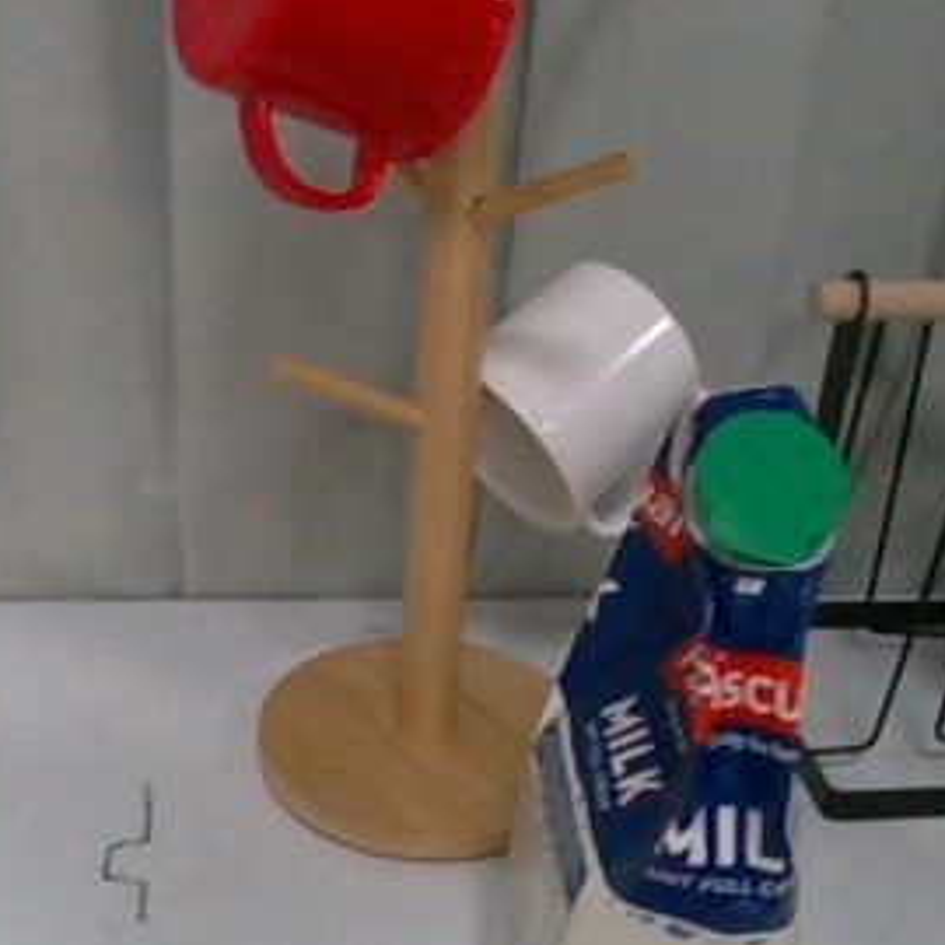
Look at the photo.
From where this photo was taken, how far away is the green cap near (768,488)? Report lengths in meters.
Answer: roughly 0.272 meters
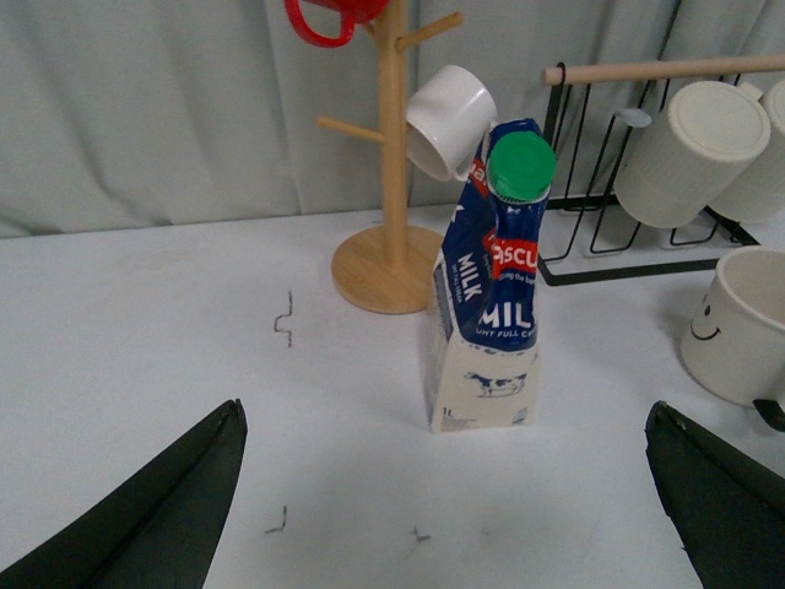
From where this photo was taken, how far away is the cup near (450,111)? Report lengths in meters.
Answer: roughly 0.380 meters
